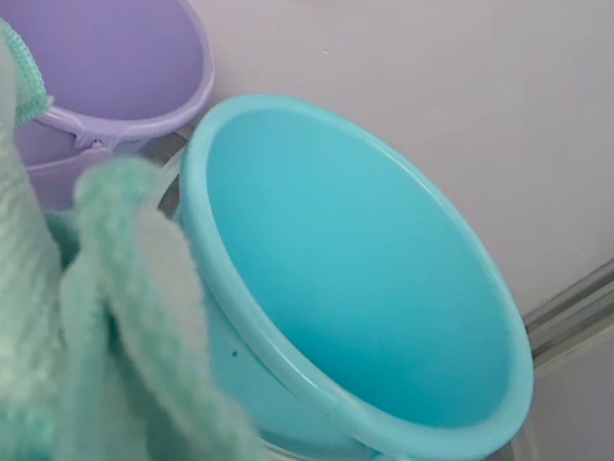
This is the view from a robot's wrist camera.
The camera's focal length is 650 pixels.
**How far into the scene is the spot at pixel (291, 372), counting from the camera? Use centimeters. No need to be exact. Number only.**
34

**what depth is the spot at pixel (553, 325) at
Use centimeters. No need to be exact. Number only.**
83

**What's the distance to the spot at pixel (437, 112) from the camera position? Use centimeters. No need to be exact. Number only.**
71

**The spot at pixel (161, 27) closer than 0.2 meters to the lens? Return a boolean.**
False

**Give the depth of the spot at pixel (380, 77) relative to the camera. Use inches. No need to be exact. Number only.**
27

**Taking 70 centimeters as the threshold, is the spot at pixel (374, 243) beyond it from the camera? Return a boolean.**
False

